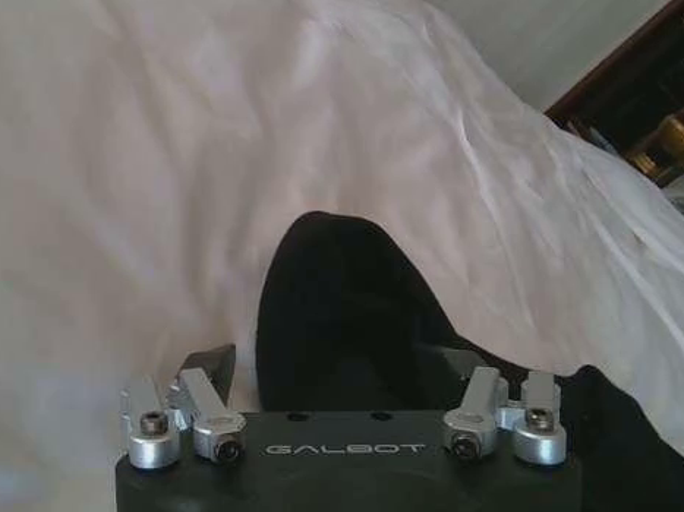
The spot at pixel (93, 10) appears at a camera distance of 0.256 meters.
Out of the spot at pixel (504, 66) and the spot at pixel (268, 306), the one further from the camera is the spot at pixel (504, 66).
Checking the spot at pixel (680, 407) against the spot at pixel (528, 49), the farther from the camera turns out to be the spot at pixel (528, 49).
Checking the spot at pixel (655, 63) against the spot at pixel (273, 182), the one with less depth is the spot at pixel (273, 182).
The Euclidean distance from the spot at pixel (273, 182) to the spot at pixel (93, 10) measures 0.117 meters.
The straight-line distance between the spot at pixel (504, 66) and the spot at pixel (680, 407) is 2.987 meters.
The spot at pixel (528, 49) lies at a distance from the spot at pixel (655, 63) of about 0.643 meters.
